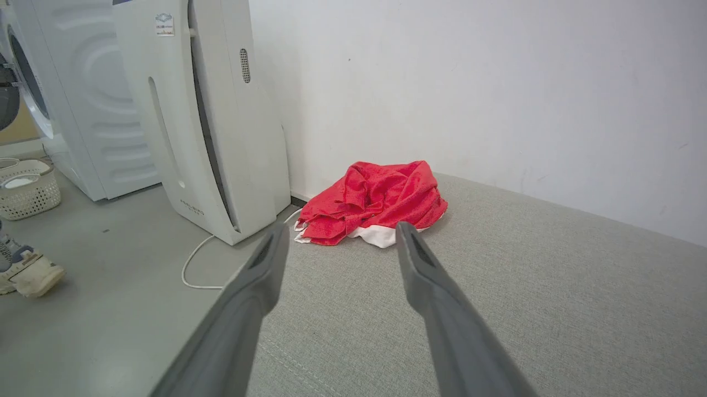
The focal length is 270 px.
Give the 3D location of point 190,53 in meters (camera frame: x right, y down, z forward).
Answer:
(-0.374, -0.322, 0.630)

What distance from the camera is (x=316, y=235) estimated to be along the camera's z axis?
0.375 m

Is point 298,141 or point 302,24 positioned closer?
point 302,24

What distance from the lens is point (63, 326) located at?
2.107 feet

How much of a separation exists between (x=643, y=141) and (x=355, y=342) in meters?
0.648

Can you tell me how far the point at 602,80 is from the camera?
0.501 m

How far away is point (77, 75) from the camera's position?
0.939 metres

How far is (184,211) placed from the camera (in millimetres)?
1010

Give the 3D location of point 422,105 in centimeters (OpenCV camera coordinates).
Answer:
(18.7, -22.7, 72.4)

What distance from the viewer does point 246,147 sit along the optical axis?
2.740 feet

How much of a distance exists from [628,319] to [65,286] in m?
1.203

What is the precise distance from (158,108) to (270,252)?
0.921m

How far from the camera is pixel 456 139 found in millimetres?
705

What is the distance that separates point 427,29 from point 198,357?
2.482ft

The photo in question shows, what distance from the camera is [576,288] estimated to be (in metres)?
0.283

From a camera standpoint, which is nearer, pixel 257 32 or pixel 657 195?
pixel 657 195

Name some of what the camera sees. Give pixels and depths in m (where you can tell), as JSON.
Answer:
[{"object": "white front-loading washing machine", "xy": [72, 111], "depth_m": 0.957}, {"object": "pale shoe", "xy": [27, 273]}, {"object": "white perforated basket", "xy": [25, 189]}]

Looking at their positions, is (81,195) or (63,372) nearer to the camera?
(63,372)
